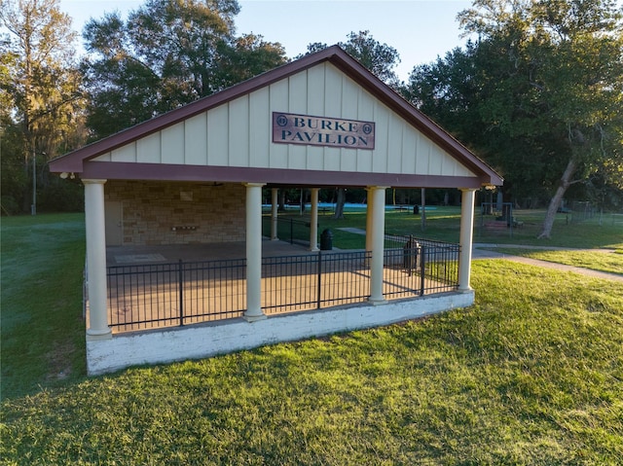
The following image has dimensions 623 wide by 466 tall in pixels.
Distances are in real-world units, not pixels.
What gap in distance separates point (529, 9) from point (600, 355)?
1971 centimetres

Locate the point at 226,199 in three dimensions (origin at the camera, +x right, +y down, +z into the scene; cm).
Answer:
(-323, -125, 1666)

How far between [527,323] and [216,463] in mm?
6789

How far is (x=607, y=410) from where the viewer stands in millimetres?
5922

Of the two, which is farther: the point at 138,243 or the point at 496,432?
the point at 138,243

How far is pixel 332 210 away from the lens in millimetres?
46031

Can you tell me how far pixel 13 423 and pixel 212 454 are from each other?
244 cm

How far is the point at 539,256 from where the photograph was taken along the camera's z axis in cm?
1622

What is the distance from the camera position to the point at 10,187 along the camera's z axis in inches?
1604

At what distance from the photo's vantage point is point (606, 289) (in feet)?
35.9

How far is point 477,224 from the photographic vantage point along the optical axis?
28.8 m

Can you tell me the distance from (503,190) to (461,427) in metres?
30.4

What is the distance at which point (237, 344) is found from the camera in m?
7.19

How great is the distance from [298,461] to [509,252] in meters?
14.9

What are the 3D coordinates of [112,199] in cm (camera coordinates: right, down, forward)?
(-681, -113, 1504)

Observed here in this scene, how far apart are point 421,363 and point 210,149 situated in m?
4.79

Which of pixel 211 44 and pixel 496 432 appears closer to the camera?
pixel 496 432

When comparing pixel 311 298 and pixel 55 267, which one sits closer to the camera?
pixel 311 298

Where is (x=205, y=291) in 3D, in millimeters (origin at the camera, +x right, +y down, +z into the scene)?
(-2234, 1235, 9297)

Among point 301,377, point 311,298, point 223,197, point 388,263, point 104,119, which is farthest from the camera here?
point 104,119

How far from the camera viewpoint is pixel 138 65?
915 inches

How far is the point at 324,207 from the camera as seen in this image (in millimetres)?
52250

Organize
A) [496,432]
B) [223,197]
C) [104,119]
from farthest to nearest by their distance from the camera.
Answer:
1. [104,119]
2. [223,197]
3. [496,432]
